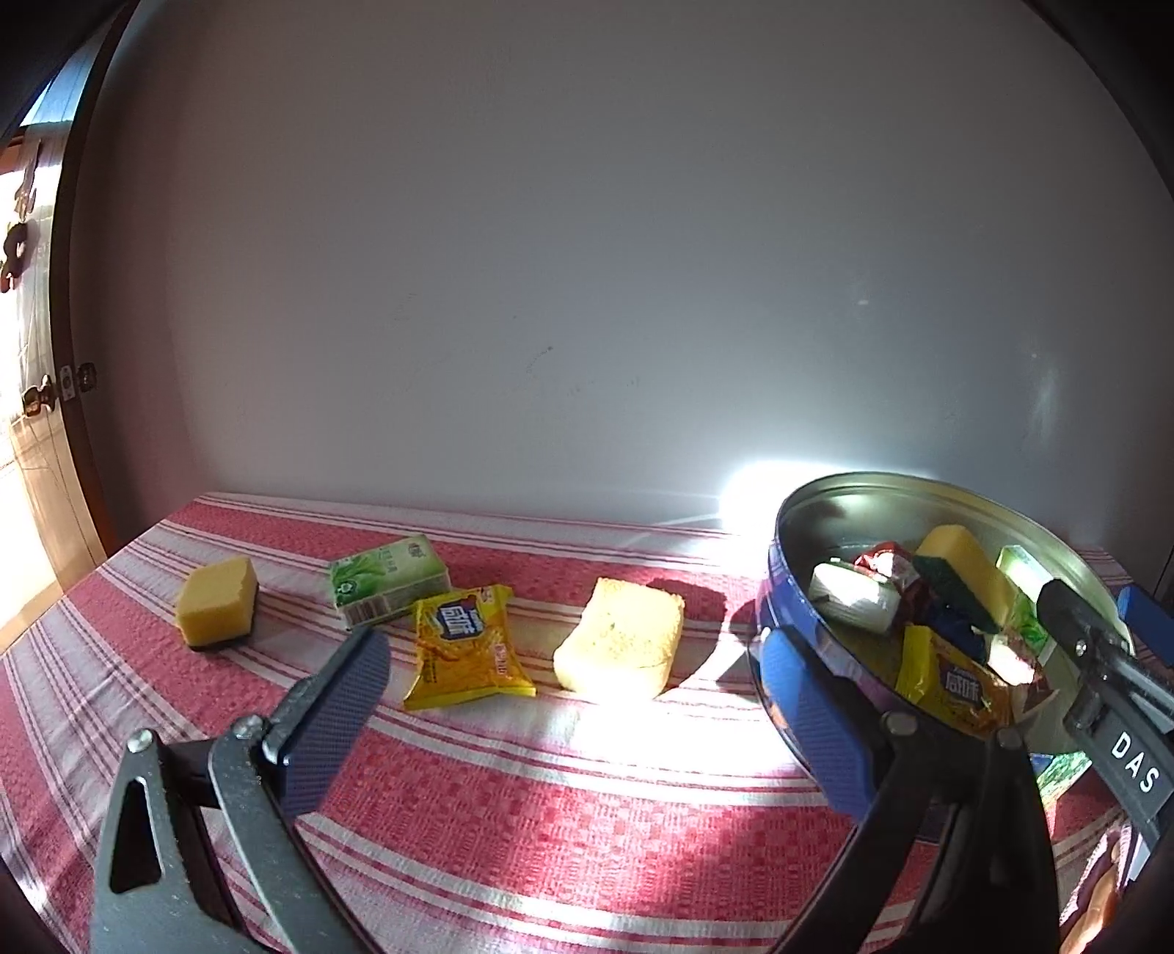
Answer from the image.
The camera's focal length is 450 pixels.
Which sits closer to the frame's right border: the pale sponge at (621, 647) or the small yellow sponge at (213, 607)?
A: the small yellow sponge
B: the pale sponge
B
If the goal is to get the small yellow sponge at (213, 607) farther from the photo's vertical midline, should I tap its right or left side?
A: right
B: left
A
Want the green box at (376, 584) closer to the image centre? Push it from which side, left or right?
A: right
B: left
B
